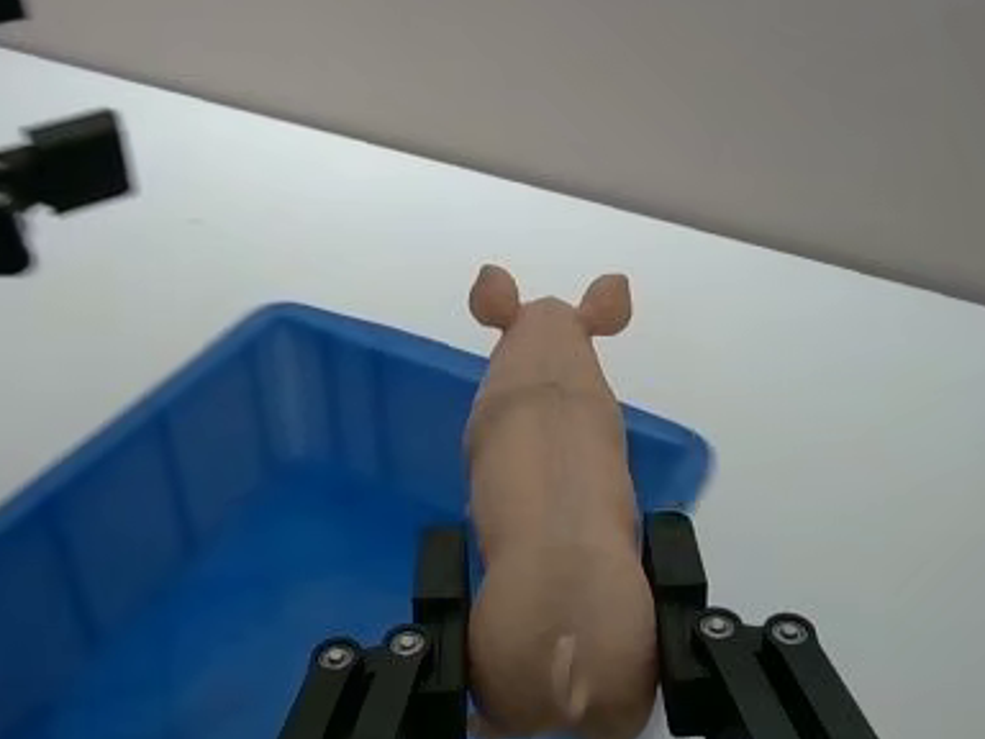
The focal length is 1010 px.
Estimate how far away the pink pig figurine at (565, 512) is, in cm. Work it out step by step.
Actual size ≈ 2.6 cm
Edges: (469, 514), (636, 511)
Size in pixels = √((636 − 469)² + (514 − 511)²) = 167 px
Distance from the camera = focal length × actual size / size in pixels = 1010 × 2.6 / 167 = 15.7 cm
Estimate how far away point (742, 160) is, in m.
0.553
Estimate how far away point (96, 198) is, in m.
0.217
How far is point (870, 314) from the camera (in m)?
0.506
